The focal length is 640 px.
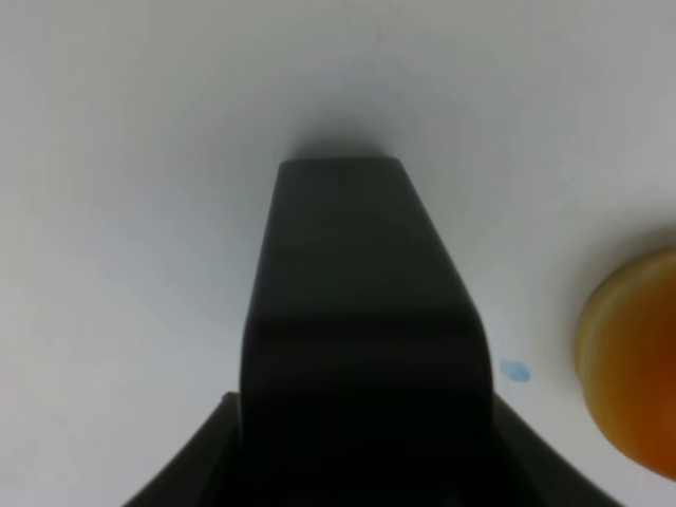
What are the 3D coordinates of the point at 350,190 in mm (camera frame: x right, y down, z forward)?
(1, -15, 144)

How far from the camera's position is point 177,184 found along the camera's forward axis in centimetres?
18.1

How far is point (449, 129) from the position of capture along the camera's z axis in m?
0.179

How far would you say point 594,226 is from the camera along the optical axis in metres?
0.191

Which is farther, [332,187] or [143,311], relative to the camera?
[143,311]

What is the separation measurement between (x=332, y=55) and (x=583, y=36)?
6.7cm

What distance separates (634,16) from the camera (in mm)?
171

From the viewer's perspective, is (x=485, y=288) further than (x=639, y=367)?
Yes

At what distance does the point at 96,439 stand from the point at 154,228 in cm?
8.0

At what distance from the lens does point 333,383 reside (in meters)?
0.087

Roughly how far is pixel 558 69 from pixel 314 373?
0.126m

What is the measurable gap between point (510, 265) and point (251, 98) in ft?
0.296

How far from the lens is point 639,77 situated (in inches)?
6.94

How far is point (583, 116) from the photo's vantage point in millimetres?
179

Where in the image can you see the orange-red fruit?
(635,359)

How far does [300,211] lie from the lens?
0.131 meters

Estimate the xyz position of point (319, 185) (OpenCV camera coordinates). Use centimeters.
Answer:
(-0.6, -1.7, 14.8)
